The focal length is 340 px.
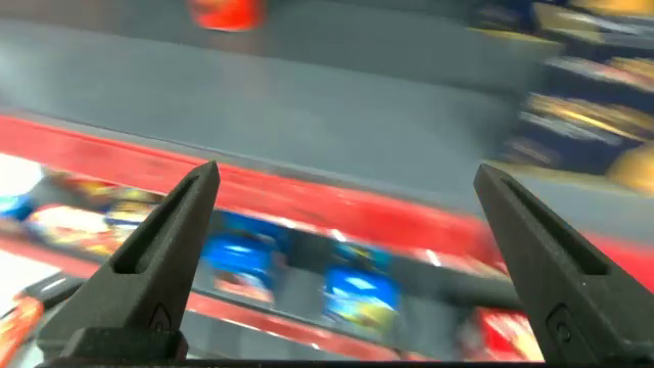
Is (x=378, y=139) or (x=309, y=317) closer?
(x=378, y=139)

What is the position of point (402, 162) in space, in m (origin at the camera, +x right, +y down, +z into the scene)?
(0.068, -0.018, 0.288)

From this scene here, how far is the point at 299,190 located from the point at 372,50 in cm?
22.9

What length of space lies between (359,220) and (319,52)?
22.8cm

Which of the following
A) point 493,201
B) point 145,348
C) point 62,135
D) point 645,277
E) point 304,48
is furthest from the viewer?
point 304,48

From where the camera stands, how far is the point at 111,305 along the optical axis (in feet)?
0.222

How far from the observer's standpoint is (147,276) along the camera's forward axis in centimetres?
7.4

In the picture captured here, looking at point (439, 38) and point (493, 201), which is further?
point (439, 38)

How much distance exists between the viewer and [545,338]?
84mm

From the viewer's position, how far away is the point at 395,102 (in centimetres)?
34.3

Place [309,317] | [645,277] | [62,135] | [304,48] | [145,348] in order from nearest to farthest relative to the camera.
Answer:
[145,348] < [645,277] < [62,135] < [304,48] < [309,317]

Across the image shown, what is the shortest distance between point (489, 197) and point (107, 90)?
1.186 feet

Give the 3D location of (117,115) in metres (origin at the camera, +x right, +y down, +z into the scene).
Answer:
(-0.193, -0.063, 0.310)

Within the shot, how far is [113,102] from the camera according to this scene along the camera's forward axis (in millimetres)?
321

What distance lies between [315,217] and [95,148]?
0.712 ft

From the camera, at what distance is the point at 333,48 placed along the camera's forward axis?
39.7 cm

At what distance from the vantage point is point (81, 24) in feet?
1.340

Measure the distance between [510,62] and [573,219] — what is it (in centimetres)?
22.9

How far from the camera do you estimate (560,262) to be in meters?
0.080

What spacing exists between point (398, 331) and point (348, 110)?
396 mm

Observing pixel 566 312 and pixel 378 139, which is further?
pixel 378 139

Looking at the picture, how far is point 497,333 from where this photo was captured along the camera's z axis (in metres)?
0.440

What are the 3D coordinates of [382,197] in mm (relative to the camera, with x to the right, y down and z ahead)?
(44, 11, 251)
